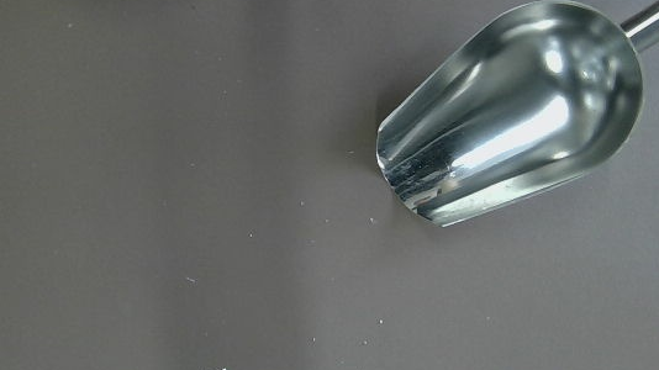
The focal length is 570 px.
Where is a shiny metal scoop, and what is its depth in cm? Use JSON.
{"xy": [515, 107], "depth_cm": 31.5}
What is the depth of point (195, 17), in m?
0.350
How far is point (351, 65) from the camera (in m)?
0.346
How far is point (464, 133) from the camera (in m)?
0.320
